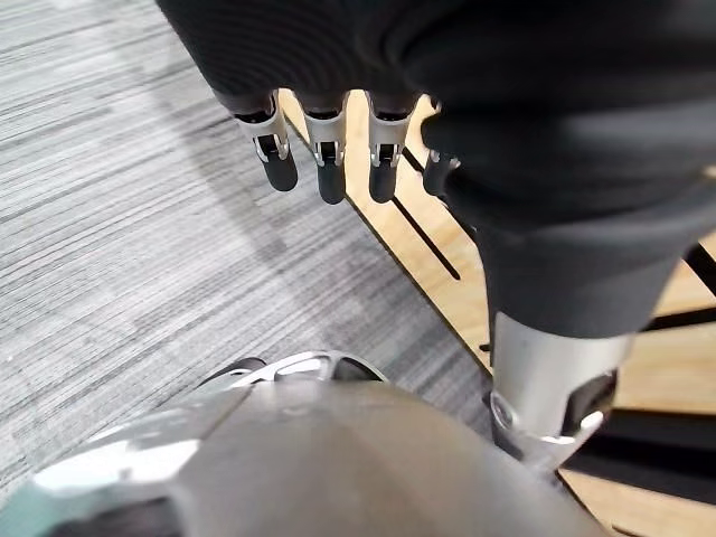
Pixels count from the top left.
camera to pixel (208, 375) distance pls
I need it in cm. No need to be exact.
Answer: 53 cm
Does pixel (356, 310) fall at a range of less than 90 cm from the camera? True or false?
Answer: true
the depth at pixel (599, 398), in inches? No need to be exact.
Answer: 3 in
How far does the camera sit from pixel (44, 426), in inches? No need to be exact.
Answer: 18 in
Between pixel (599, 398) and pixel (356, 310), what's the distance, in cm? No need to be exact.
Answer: 55 cm
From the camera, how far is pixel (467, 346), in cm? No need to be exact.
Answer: 65 cm
